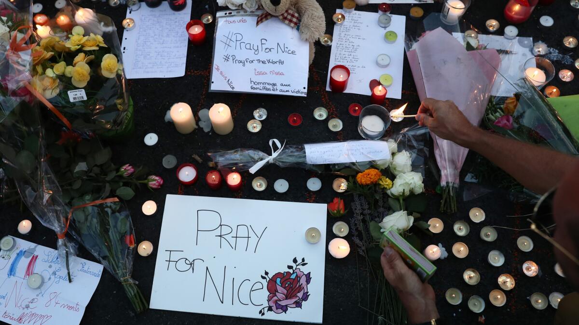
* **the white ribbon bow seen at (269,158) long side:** 0.12m
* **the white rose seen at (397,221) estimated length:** 0.08m
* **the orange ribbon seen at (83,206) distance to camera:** 1.32m
